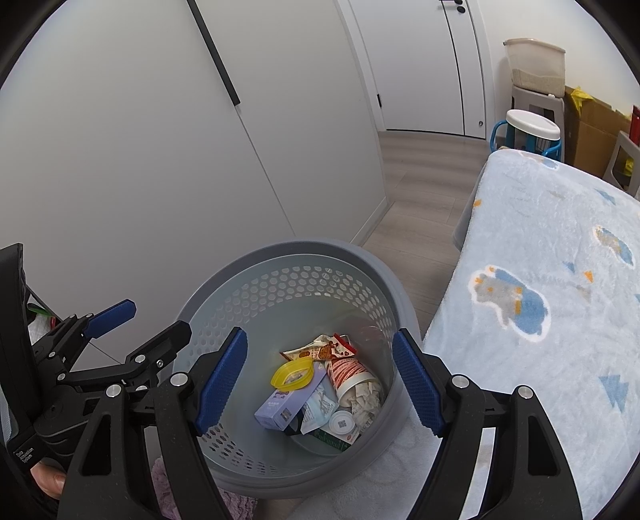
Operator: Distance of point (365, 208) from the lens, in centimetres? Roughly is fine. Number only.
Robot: 89
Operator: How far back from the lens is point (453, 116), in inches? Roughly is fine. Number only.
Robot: 49
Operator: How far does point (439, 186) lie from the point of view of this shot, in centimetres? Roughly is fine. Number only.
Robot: 104
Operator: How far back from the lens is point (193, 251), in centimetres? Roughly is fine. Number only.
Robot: 43
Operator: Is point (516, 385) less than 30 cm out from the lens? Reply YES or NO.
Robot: YES
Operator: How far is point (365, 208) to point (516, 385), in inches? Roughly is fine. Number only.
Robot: 32
